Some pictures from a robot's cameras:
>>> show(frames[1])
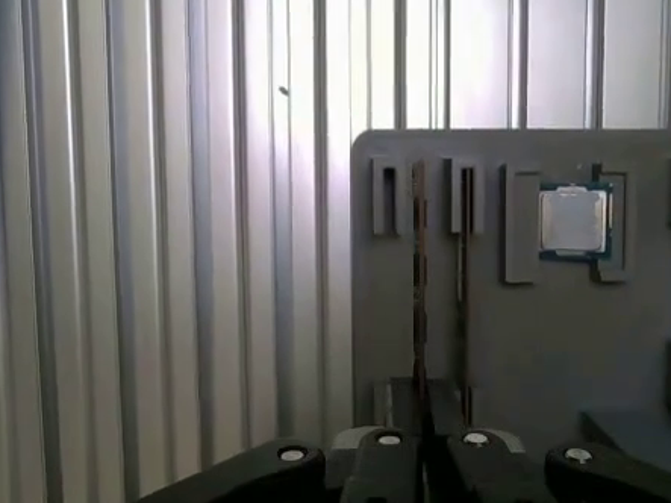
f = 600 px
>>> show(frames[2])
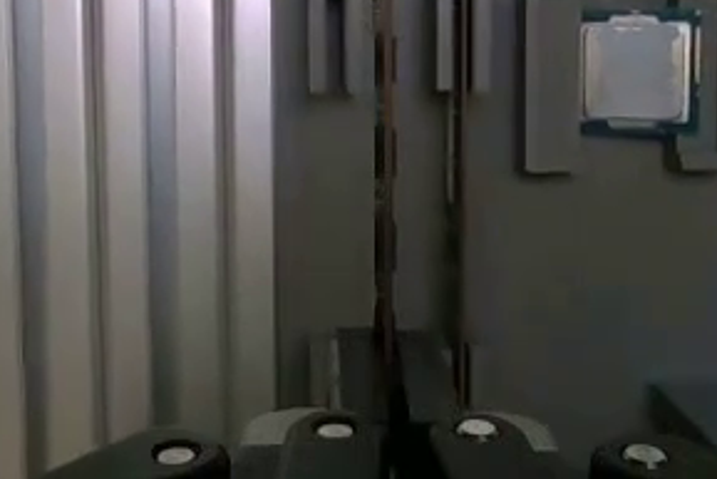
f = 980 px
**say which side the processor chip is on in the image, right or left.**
right

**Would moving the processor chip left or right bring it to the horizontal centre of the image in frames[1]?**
left

